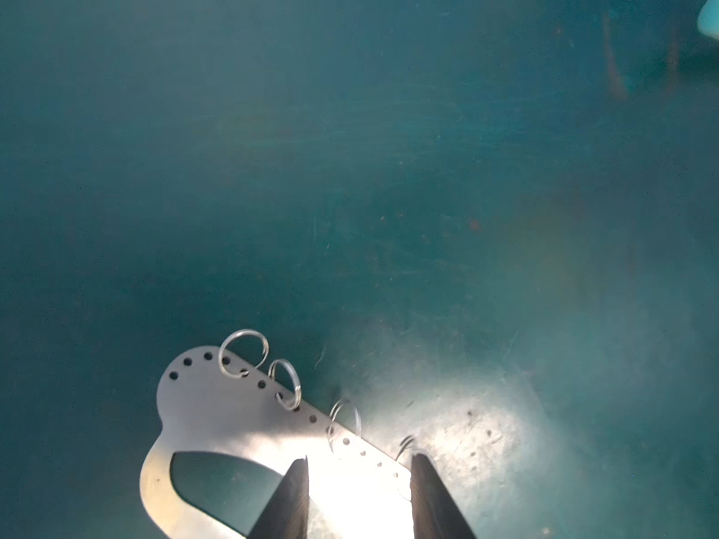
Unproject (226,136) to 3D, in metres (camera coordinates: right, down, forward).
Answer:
(-0.070, -0.063, 0.163)

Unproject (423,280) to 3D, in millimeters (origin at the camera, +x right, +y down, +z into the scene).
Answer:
(35, 7, 165)

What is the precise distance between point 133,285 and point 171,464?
0.265 ft

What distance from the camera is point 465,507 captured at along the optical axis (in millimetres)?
148

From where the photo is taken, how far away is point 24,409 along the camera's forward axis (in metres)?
0.128

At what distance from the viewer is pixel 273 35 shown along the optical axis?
0.177 m

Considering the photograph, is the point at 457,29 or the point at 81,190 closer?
the point at 81,190

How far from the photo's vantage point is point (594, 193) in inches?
7.52

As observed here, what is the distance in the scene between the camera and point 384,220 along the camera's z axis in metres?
0.168

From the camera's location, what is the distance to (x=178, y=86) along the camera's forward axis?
6.46 inches

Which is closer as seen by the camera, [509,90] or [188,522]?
[188,522]

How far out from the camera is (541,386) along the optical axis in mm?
165

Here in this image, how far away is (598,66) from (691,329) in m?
0.165

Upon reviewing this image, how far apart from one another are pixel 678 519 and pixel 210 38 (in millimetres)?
364

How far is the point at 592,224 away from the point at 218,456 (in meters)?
0.240

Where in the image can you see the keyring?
[298, 392]

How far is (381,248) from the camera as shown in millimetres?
165

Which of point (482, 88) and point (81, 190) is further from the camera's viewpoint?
point (482, 88)
